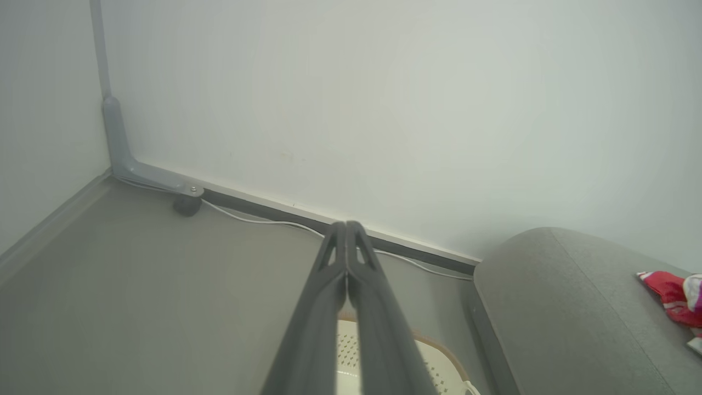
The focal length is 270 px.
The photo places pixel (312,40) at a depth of 0.477 m.
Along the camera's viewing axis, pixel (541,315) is 0.492 m out.
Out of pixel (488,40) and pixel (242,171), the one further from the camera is pixel (242,171).
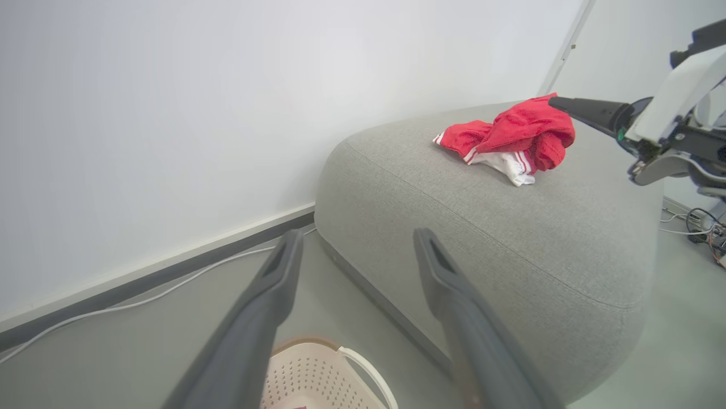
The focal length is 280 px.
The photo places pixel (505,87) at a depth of 1.235 m.
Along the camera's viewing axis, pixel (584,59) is 1.262 m out.
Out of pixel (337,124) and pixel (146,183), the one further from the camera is pixel (337,124).
